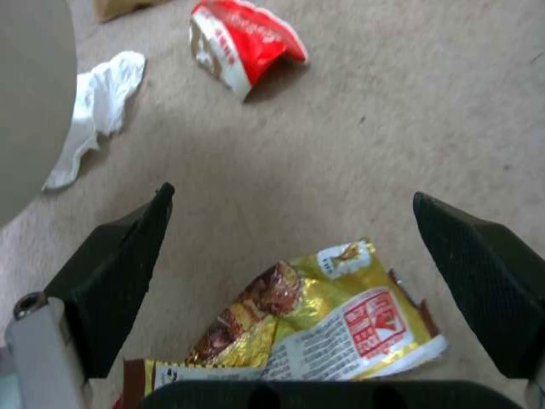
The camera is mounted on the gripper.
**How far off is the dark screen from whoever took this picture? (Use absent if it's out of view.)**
absent

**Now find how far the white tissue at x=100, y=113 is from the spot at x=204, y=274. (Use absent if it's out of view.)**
22.3 cm or so.

